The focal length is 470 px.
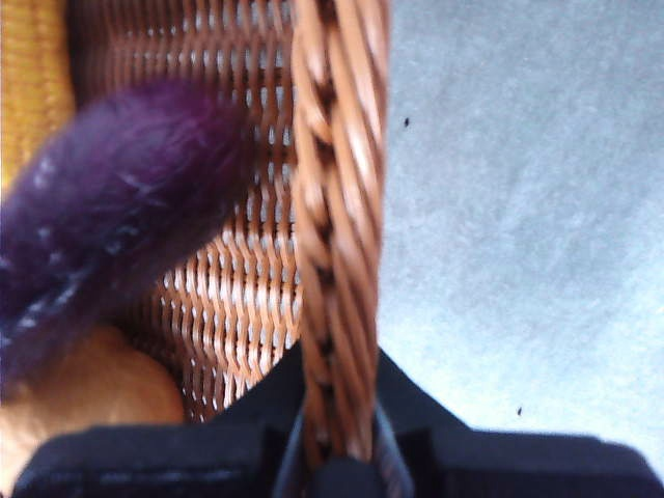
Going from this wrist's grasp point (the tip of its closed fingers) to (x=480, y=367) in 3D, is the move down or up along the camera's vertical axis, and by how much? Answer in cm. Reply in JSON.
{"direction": "down", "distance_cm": 3.8}

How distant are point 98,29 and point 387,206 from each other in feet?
0.48

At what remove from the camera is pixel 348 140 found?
7.6cm

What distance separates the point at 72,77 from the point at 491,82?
6.97 inches

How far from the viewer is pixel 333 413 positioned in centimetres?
8.8

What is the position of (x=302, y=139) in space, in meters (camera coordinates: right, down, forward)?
(-0.006, -0.018, 0.080)

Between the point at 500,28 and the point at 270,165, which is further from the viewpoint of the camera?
the point at 500,28

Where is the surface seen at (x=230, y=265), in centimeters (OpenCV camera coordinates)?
(-4.2, 0.7, 17.8)

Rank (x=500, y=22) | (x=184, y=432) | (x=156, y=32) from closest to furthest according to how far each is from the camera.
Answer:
(x=184, y=432) → (x=156, y=32) → (x=500, y=22)

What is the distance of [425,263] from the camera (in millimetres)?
243

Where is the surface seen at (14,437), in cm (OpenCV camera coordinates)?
(-10.8, 6.3, 15.5)

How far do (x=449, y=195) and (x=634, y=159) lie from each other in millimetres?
77

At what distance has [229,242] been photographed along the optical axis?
6.94 inches

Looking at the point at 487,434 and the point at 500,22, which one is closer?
the point at 487,434

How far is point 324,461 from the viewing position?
0.09 m

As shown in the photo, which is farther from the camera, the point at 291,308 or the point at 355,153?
the point at 291,308

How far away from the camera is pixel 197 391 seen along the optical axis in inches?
7.54

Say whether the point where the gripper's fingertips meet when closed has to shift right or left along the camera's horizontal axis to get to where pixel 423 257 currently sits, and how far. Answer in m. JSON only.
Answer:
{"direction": "right", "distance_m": 0.043}

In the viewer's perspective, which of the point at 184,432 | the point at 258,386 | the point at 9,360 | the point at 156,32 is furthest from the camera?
the point at 156,32

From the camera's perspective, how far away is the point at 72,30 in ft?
0.63

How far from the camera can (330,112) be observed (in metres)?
0.08

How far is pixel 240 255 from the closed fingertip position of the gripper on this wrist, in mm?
61

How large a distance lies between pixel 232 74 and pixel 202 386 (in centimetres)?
12.1

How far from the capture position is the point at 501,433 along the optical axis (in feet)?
0.19

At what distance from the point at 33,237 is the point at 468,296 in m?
0.19

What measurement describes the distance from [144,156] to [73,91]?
0.272ft

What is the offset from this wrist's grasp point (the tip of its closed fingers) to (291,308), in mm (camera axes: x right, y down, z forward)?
(-18, -4, 35)
